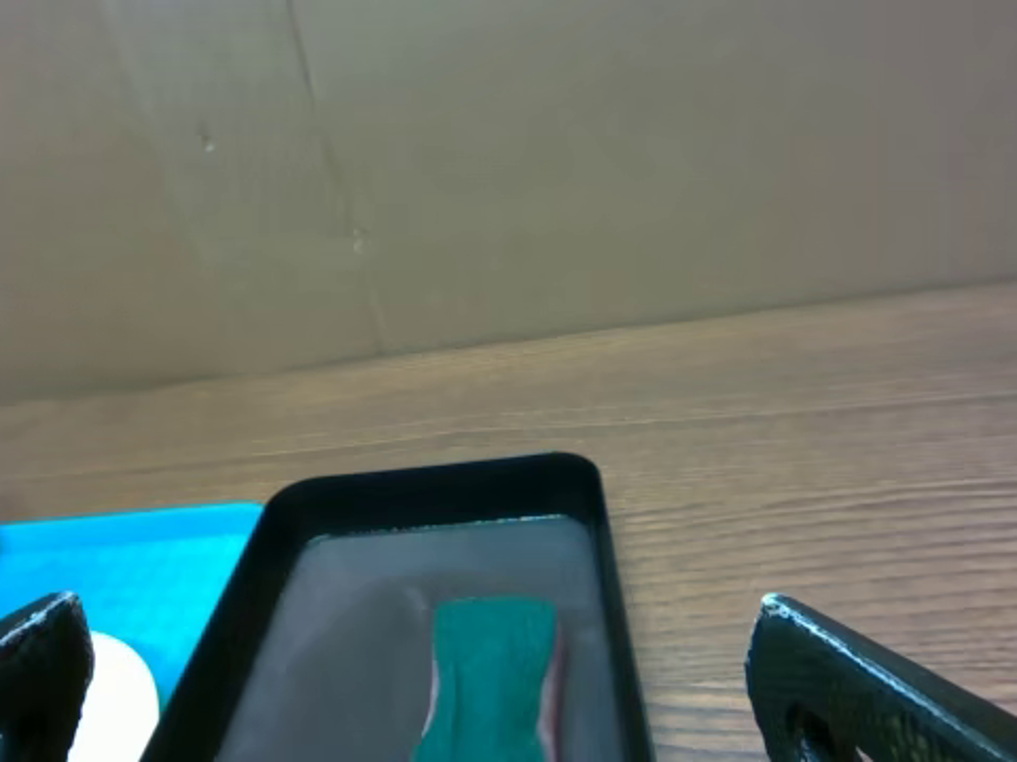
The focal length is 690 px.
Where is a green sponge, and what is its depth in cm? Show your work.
Location: (490, 720)
Opposite edges: (434, 677), (559, 686)
Span in the image = √((559 - 434)² + (686 - 677)²) = 125 px
Physical span ≈ 4.9 cm
Depth = focal length · physical span / span in the image = 690 · 4.9 / 125 = 27.0 cm
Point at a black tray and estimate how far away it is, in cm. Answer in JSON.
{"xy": [386, 542], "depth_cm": 40.1}
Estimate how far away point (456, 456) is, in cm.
47.6
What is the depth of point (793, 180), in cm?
52.5
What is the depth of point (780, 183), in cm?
52.7
